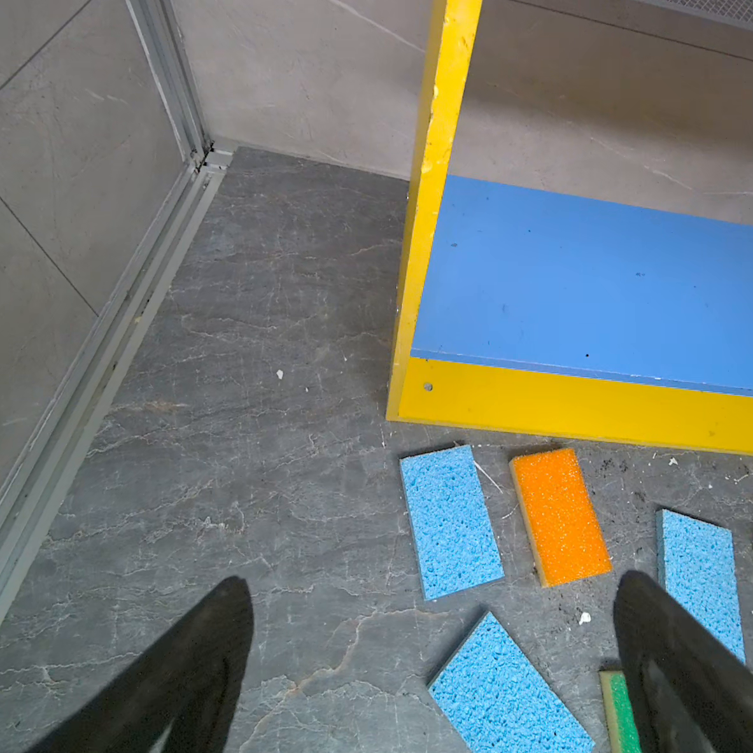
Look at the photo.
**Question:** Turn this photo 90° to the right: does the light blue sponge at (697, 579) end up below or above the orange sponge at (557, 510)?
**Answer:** below

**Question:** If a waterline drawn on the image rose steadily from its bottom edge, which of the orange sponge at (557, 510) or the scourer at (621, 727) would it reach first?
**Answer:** the scourer

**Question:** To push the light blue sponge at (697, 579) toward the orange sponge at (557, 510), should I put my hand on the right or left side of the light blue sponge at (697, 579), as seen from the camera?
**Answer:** right

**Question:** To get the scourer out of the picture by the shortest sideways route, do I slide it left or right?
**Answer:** right

